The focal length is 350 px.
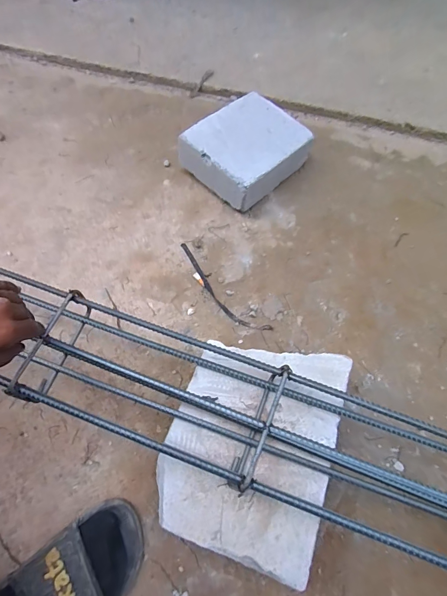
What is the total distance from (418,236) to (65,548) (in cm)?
72.2

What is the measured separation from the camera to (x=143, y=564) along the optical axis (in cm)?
44.2

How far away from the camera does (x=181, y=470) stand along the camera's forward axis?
414 mm

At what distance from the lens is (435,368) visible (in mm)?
545

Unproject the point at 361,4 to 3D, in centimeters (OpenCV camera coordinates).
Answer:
(36.8, -78.3, 92.9)

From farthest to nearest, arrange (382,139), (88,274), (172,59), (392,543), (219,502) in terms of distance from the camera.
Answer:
(172,59) → (382,139) → (88,274) → (219,502) → (392,543)

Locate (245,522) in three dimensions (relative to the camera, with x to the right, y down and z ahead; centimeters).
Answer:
(2.5, 25.0, 38.7)

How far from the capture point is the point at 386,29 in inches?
35.31

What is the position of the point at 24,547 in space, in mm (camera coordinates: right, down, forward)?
(-258, 324, 452)

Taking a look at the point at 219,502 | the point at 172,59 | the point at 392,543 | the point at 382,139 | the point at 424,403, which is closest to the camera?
the point at 392,543

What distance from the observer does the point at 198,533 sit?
1.255 feet

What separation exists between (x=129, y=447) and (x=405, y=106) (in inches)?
35.22

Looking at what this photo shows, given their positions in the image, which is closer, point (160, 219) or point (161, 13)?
point (160, 219)

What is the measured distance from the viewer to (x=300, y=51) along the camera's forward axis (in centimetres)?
84.2

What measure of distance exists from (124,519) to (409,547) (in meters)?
0.329

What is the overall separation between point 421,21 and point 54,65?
3.137ft

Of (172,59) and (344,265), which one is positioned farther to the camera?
(172,59)

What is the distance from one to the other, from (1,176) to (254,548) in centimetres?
79.3

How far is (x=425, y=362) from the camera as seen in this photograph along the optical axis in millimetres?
549

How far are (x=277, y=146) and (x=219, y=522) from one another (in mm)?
586

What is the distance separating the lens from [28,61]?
2.876 feet

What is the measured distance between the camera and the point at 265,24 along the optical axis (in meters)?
0.896

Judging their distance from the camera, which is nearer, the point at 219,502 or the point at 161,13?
the point at 219,502
